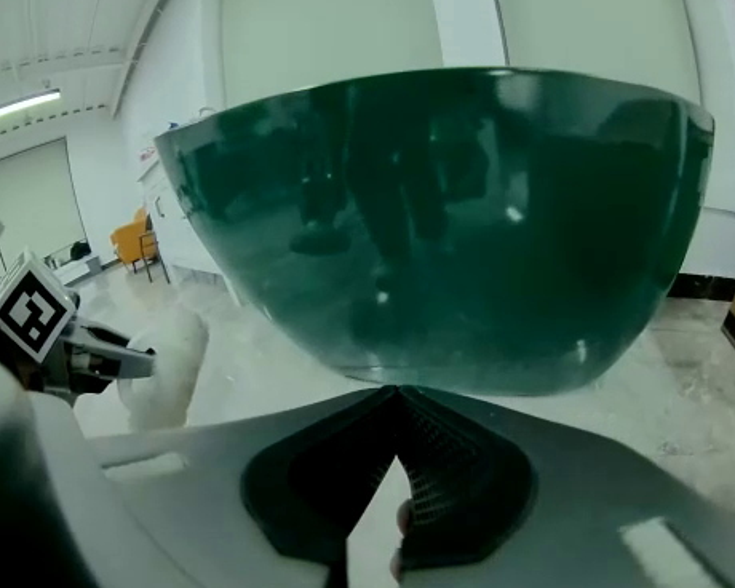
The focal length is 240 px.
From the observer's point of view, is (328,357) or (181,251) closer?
(328,357)

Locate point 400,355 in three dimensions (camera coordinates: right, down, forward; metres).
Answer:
(0.054, 0.105, 0.406)

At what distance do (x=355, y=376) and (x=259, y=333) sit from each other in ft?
1.41

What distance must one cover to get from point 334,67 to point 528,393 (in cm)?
137.6

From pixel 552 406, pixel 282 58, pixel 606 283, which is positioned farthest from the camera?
pixel 282 58

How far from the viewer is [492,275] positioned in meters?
0.24

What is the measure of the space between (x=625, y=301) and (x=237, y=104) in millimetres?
1980

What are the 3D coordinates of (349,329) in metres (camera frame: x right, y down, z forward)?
(-0.031, 0.060, 0.404)

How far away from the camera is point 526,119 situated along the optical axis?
0.469 feet

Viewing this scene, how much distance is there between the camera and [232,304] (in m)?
1.04

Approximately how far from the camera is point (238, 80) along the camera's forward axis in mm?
1134

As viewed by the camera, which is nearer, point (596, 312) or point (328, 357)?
point (596, 312)

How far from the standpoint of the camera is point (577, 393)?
14.20 inches

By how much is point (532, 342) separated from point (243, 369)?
2.275 ft

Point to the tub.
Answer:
(437, 218)

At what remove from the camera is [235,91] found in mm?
1186

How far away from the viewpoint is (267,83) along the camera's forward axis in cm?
104.5

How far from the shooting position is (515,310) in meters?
0.27
